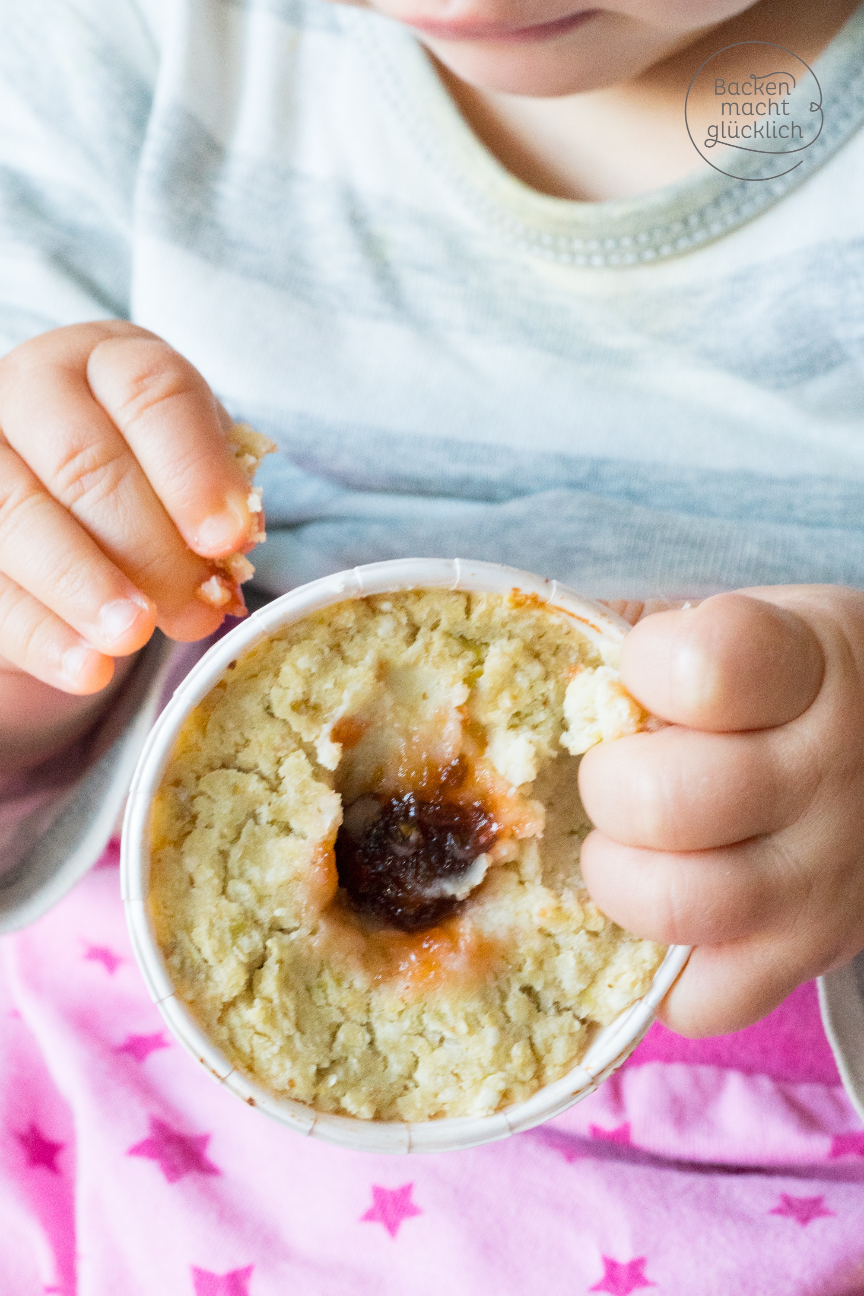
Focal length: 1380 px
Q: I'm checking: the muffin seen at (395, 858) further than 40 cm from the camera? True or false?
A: False.
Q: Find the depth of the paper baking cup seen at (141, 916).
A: 16.9 cm.
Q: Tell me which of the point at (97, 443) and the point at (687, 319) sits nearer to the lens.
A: The point at (97, 443) is closer.
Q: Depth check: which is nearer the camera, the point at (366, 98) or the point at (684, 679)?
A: The closer one is the point at (684, 679).
